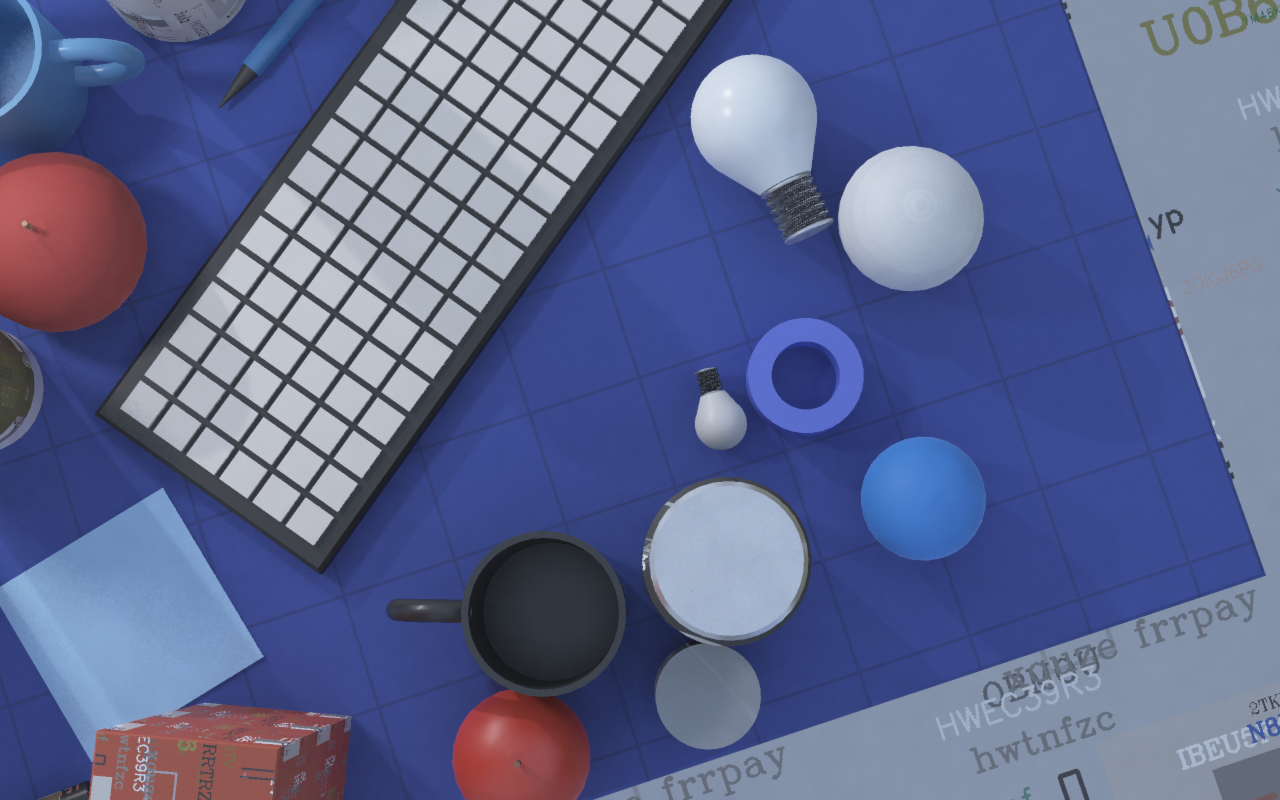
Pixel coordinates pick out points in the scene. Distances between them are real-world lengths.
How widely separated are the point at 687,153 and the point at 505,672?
0.264 meters

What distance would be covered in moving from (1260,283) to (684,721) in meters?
0.896

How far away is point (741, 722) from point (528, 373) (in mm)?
196

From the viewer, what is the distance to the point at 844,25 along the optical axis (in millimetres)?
1000

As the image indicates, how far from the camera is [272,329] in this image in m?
0.971

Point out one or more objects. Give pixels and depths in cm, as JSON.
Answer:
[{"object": "bulb", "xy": [718, 413], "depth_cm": 95.9}, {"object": "tile", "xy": [128, 621], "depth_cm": 97.0}]

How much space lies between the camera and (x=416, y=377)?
0.966 meters

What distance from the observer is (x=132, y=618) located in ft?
3.183

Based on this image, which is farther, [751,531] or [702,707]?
[702,707]

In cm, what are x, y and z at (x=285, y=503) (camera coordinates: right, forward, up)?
(-16.4, 96.1, -4.8)

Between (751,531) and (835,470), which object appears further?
(835,470)

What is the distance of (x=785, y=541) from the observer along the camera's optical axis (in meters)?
0.843

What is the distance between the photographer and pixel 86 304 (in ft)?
3.052

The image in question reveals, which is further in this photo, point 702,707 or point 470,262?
point 470,262

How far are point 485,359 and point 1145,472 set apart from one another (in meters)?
0.317

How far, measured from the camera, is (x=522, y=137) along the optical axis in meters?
0.977

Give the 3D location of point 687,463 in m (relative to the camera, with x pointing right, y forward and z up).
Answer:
(0.022, 0.980, -0.030)

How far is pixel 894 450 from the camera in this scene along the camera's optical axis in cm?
94.1
